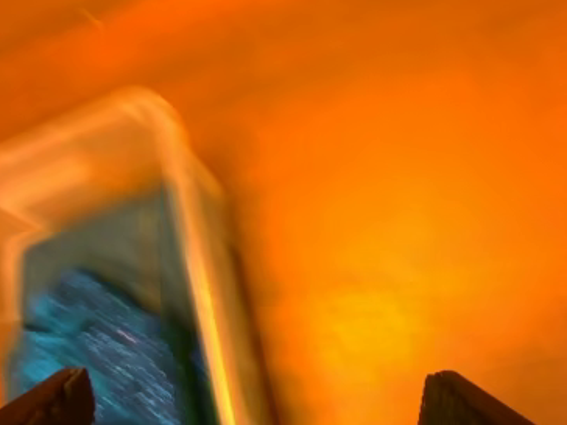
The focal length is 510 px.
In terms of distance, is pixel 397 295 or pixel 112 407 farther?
pixel 397 295

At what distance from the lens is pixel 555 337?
0.370 metres

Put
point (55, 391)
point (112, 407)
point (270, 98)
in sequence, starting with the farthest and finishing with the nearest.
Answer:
point (270, 98), point (112, 407), point (55, 391)

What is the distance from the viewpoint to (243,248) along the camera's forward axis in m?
0.447

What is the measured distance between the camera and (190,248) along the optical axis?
0.312 m

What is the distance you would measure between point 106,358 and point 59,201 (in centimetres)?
15.6

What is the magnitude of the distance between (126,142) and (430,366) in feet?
0.932

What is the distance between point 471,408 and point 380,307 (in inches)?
13.21

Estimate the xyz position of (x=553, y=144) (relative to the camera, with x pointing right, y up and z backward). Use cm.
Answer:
(20.9, 5.3, -40.2)

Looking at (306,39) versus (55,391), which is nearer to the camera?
(55,391)

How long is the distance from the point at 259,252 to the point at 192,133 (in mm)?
140

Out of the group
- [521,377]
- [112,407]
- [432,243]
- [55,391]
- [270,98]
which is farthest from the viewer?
[270,98]

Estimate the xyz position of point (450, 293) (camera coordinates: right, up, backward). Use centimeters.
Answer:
(12.8, -6.2, -39.4)

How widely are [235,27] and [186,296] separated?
11.35 inches

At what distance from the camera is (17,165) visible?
377 millimetres

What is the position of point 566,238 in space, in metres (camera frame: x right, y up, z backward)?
(0.208, -0.020, -0.383)

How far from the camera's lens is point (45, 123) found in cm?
54.4

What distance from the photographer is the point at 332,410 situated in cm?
39.6

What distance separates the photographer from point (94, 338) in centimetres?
34.3

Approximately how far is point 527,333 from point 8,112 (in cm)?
56.5

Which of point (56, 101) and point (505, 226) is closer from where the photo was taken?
point (505, 226)

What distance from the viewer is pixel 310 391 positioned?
0.403 metres

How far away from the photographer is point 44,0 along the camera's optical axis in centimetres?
54.4
